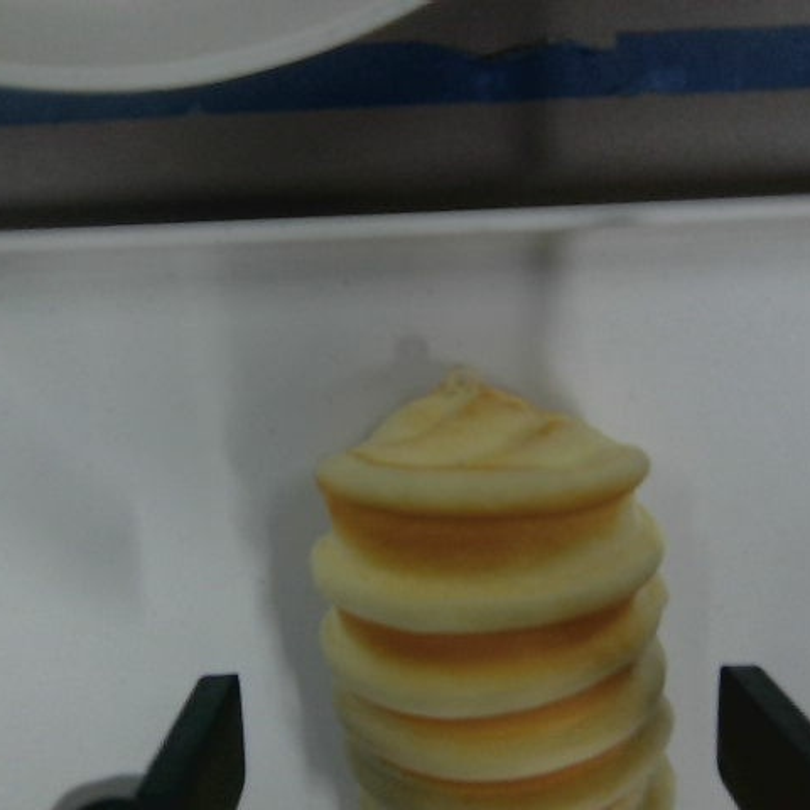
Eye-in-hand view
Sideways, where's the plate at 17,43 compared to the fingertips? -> Left: 6.6cm
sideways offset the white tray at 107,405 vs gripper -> Left: 7.2cm
